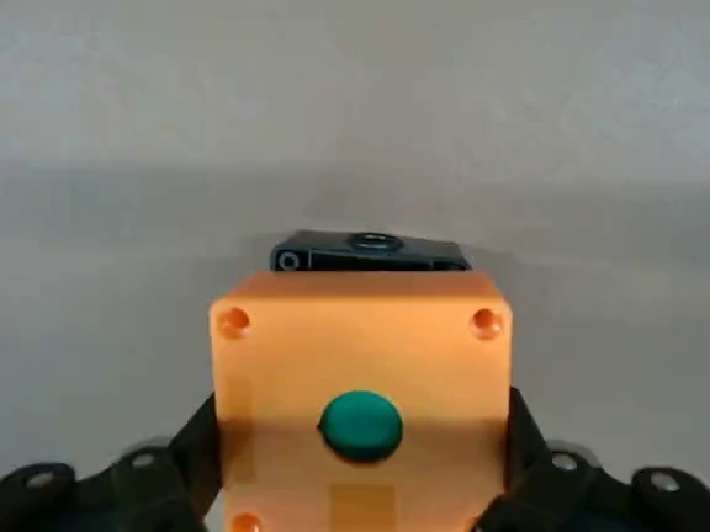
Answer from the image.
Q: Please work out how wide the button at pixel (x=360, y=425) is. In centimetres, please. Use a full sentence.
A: From the image, the width of the button at pixel (x=360, y=425) is estimated at 2.1 centimetres.
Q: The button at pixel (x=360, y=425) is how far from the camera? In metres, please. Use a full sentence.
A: Seen from the camera, the button at pixel (x=360, y=425) lies at a depth of 0.126 metres.
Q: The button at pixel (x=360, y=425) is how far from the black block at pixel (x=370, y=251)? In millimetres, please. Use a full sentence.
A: Going straight from the black block at pixel (x=370, y=251) to the button at pixel (x=360, y=425) covers 63 millimetres.
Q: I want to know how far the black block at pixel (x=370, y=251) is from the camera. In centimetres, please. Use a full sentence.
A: From where the picture was taken, the black block at pixel (x=370, y=251) is about 17.0 centimetres away.
